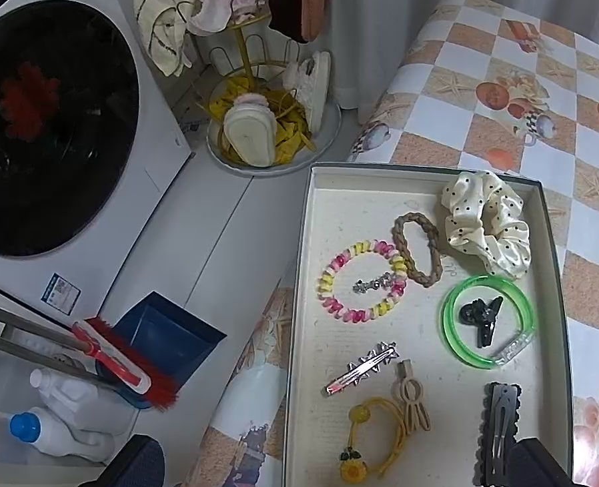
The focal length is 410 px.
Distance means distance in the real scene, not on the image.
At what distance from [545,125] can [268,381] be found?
415mm

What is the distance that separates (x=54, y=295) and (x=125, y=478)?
881 mm

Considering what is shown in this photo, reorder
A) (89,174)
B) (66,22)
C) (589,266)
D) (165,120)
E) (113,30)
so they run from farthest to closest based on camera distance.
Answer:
(165,120), (89,174), (113,30), (66,22), (589,266)

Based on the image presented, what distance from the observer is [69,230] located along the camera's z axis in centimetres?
79.4

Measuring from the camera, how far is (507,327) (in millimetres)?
302

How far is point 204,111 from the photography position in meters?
1.29

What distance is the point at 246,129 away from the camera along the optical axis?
37.39 inches

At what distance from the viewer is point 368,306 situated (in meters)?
0.32

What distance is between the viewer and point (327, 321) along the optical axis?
1.055 feet

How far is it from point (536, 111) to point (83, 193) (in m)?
0.84

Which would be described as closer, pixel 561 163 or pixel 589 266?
pixel 589 266

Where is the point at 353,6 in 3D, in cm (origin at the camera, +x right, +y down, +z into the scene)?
(11.2, -56.6, 85.1)

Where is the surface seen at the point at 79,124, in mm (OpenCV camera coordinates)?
(-442, -258, 730)

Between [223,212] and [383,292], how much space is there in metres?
0.83

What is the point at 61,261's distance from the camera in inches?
31.38

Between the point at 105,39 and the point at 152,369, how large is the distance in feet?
2.27

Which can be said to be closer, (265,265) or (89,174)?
(89,174)

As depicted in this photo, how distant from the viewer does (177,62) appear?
810mm

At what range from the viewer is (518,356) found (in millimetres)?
291

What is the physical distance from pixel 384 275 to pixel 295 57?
3.065 feet

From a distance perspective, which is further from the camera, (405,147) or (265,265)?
(265,265)

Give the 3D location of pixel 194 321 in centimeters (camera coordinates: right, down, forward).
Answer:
(-25.4, 18.0, 95.5)

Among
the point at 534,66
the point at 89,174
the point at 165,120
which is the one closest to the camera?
the point at 534,66
